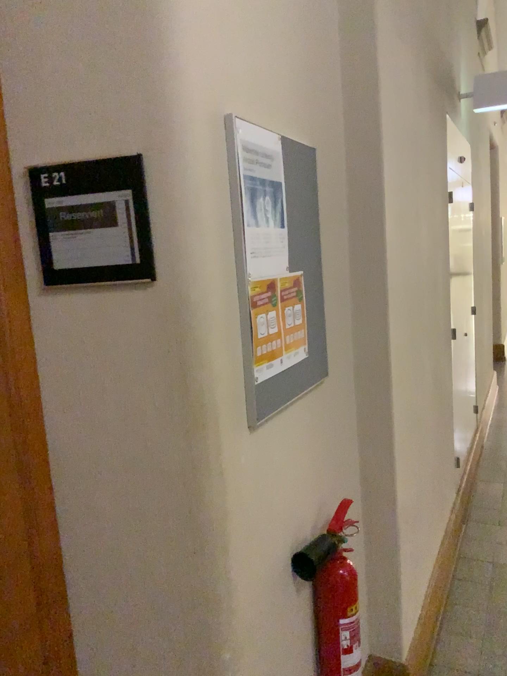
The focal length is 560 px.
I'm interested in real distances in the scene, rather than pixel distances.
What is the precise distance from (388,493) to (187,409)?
3.54ft

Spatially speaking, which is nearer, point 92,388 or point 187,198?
point 187,198

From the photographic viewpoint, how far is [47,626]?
107cm

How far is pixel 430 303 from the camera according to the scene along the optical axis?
7.60 ft

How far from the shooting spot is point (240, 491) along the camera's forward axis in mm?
1090

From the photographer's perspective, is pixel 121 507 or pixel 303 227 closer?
pixel 121 507

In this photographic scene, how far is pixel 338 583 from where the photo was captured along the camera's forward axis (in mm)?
1349

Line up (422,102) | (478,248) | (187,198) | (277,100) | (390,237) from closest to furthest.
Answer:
1. (187,198)
2. (277,100)
3. (390,237)
4. (422,102)
5. (478,248)

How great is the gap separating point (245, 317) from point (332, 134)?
0.79m

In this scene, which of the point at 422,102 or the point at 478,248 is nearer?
the point at 422,102

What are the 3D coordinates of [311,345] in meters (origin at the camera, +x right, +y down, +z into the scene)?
(0.15, 0.04, 1.39)

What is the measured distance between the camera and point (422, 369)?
7.11 ft

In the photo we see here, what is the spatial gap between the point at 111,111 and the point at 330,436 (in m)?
1.00

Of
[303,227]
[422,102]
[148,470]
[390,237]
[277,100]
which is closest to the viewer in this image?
[148,470]

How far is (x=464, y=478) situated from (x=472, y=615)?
3.87 ft

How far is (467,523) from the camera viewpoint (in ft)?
10.2

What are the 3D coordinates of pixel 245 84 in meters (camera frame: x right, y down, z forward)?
(-0.01, -0.50, 1.13)

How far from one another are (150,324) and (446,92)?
2.53 metres

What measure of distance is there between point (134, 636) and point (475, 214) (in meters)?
3.27

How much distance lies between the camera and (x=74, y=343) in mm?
1017

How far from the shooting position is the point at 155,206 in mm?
943

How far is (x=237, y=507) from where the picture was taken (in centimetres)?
108

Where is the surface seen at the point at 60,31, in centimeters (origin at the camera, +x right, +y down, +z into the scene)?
(-32, -50, 94)
